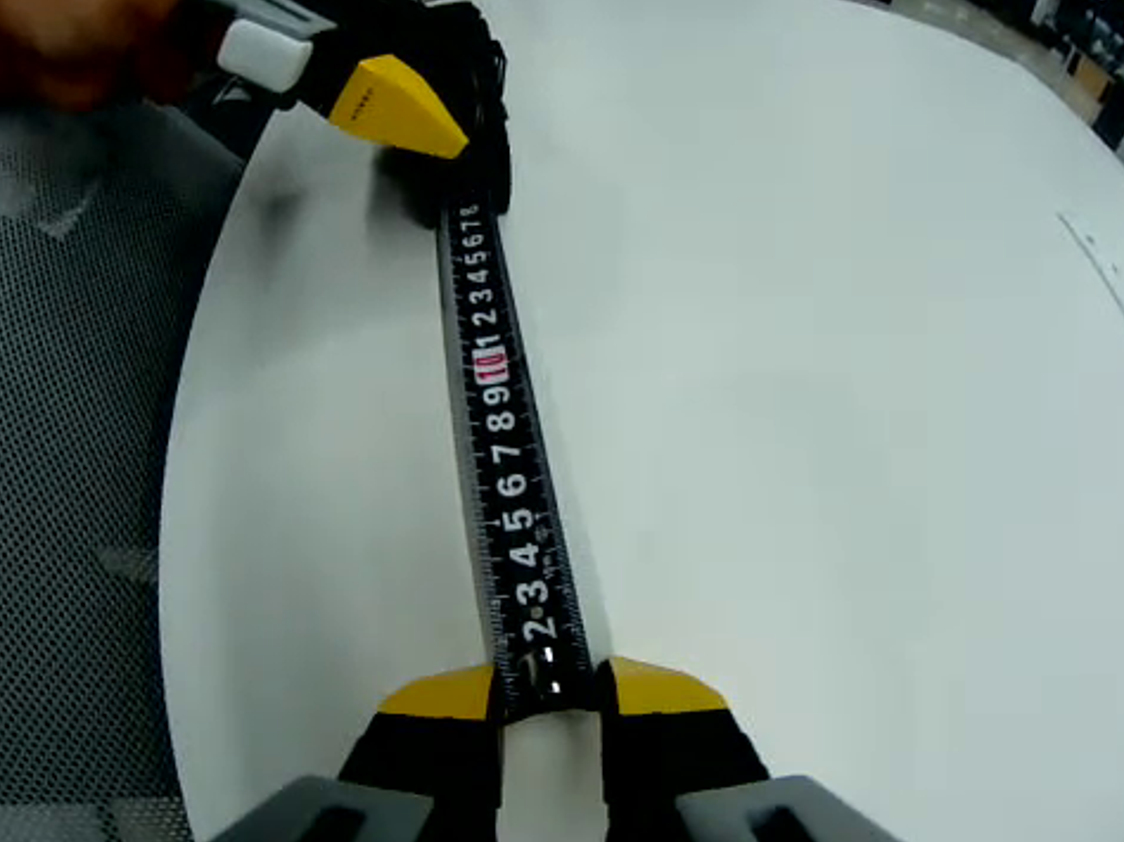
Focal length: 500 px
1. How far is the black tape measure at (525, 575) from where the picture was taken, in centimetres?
12.6 centimetres
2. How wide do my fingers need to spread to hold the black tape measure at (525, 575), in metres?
0.024 metres
